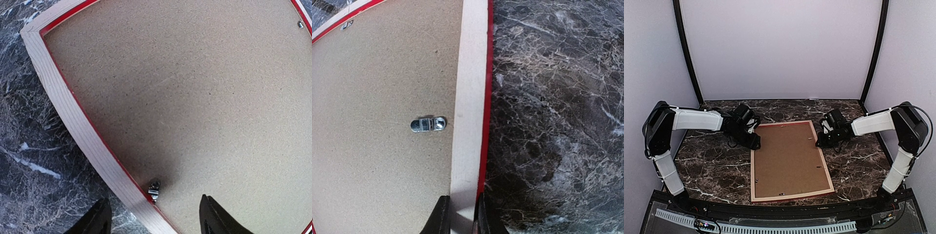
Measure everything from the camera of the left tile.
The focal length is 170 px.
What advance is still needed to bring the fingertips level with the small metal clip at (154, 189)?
1.0 in

